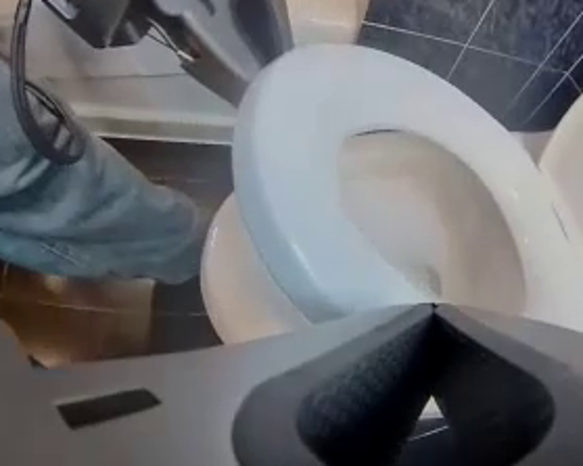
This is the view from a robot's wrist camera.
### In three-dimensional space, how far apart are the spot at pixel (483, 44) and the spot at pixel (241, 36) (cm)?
59.6 centimeters

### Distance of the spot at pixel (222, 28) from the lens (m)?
0.157 meters

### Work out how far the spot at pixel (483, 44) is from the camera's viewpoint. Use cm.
49.2 centimeters

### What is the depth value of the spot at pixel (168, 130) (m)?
0.872 meters

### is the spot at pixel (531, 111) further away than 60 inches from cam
no

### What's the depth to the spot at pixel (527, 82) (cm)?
56.9 centimeters

